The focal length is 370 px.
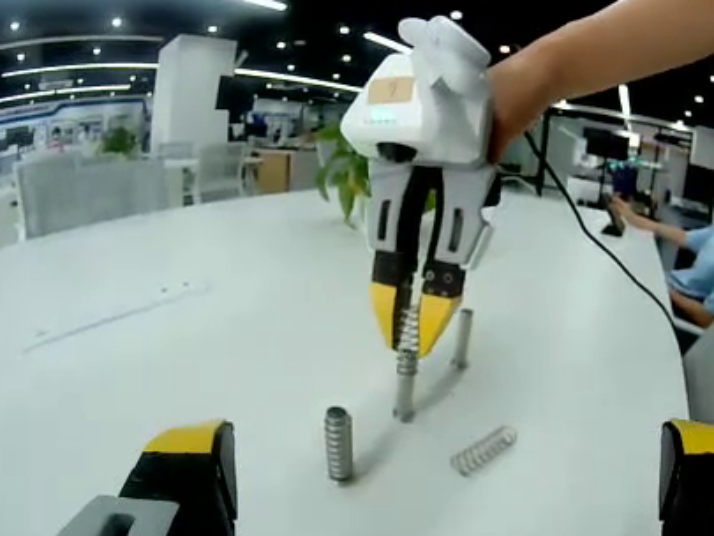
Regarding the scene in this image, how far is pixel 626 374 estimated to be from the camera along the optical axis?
304 mm

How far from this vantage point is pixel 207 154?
114.43 inches

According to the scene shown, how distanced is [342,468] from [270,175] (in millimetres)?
4701

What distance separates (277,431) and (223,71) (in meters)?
6.14

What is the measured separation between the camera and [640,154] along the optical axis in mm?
4212

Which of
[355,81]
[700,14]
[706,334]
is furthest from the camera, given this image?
[355,81]

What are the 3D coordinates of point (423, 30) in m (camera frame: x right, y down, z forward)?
(0.026, -0.114, 0.152)

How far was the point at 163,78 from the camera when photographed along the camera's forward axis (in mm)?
4653

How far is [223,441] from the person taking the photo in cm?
9.3

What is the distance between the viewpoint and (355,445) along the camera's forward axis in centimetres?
24.5

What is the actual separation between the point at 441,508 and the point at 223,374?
219 mm

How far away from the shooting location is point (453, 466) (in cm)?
22.2

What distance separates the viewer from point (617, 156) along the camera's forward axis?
347.4cm

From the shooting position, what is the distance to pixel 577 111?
5007 mm

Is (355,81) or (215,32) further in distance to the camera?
(355,81)

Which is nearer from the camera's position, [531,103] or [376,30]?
[531,103]

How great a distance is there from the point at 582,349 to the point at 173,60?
602.5 centimetres

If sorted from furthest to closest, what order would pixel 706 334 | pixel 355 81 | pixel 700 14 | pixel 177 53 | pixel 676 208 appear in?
pixel 355 81 → pixel 177 53 → pixel 676 208 → pixel 706 334 → pixel 700 14

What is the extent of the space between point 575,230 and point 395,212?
1012mm

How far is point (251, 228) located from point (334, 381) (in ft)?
1.91

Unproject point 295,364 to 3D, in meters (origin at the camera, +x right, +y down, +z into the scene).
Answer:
(-0.060, 0.089, 0.342)

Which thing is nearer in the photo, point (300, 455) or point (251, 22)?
point (300, 455)

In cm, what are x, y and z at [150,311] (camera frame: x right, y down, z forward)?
(-26.6, 5.3, 42.0)
